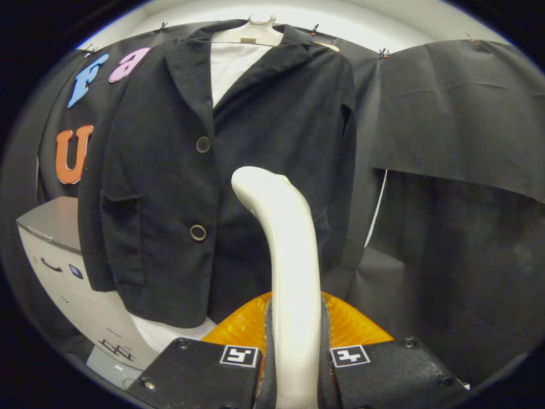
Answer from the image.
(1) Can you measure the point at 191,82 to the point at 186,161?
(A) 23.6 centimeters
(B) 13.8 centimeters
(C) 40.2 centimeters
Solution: (B)
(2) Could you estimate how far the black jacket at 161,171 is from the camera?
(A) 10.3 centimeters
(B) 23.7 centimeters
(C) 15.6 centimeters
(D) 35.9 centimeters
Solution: (B)
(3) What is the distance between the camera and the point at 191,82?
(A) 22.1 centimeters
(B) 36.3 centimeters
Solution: (A)
